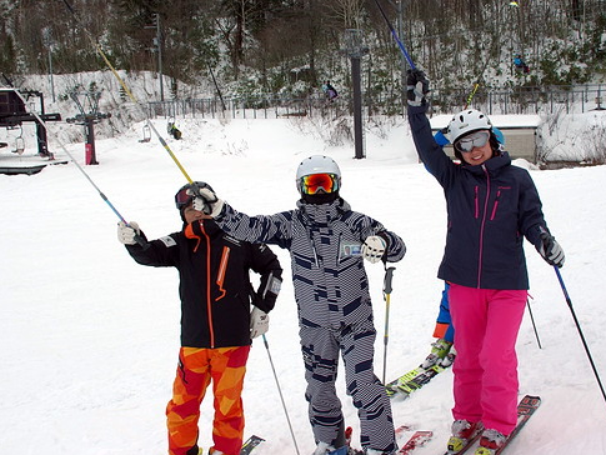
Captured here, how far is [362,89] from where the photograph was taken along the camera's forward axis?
104 feet

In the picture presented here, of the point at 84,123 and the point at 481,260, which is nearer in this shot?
the point at 481,260

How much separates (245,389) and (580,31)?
1148 inches

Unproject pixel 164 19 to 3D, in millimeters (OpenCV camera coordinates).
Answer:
(-8523, -12863, 39321)

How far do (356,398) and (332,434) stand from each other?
0.35m

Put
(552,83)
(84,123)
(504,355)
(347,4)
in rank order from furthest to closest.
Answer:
1. (347,4)
2. (552,83)
3. (84,123)
4. (504,355)

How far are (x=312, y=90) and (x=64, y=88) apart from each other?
14.7 metres

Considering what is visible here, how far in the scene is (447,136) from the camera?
339 cm

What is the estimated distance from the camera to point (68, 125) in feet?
108

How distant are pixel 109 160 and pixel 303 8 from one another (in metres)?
18.8

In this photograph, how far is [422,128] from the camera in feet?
11.0

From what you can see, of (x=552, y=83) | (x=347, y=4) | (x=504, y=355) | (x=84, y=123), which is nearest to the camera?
(x=504, y=355)

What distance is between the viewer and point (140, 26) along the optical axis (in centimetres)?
3927

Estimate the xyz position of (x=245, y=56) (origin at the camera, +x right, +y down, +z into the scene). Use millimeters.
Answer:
(-3460, -10382, 38371)

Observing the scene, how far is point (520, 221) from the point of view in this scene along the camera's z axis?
3162mm

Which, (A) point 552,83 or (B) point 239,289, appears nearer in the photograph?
(B) point 239,289

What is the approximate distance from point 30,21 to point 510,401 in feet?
144

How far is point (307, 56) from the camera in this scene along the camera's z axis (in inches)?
1398

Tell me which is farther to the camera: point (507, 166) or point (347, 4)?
point (347, 4)

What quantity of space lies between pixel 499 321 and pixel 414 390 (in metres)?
1.51

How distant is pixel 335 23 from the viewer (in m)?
34.7

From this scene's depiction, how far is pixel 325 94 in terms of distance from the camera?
29233 mm

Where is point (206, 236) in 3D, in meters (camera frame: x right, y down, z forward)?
(-0.53, 0.05, 3.51)
